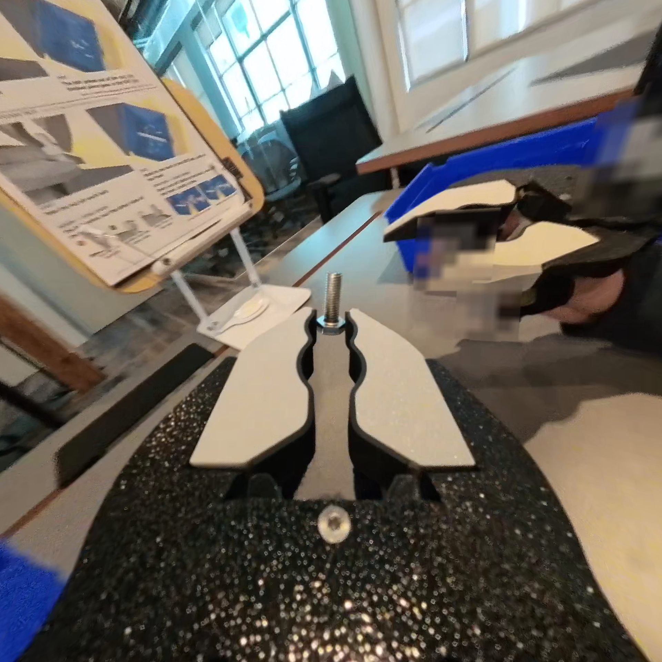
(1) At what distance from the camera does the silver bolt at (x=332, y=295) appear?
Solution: approximately 0.131 m
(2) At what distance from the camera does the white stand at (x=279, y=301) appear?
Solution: approximately 0.537 m
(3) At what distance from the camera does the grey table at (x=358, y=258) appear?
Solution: approximately 0.561 m
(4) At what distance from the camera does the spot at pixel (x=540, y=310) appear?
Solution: approximately 0.166 m
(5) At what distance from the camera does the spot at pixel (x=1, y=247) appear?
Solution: approximately 2.513 m
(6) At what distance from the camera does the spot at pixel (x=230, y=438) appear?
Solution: approximately 0.068 m
